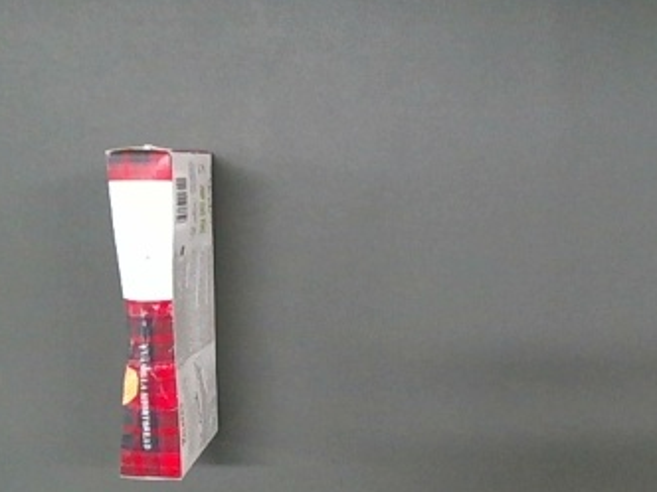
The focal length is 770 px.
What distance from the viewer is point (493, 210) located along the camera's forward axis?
1.770 feet

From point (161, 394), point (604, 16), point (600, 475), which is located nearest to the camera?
point (161, 394)

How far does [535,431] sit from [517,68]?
0.26 metres

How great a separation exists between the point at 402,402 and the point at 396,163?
0.17m

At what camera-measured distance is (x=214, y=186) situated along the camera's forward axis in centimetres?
55.4

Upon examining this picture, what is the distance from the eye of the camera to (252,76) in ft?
1.79

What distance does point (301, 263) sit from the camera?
0.56 m

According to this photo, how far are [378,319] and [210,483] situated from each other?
7.13 inches

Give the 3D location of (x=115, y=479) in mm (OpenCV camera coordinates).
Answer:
(-164, 181, 593)

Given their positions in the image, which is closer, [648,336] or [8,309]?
[648,336]

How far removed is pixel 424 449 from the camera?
1.844 ft

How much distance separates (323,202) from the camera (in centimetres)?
55.0

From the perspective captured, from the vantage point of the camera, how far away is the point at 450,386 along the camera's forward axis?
555mm

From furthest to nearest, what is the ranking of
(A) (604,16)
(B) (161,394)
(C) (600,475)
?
(C) (600,475), (A) (604,16), (B) (161,394)

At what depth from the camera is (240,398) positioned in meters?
0.57

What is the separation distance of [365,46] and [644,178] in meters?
0.21

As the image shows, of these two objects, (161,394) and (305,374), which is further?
(305,374)

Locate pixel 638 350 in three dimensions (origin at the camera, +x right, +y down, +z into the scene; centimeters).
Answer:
(22.6, 7.6, 53.9)

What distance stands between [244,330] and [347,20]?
229mm

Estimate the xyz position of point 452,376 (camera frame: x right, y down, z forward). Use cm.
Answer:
(9.1, 9.6, 55.4)

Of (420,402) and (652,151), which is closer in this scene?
(652,151)

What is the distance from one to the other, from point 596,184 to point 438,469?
0.24 meters

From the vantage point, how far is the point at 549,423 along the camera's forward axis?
55.1 centimetres
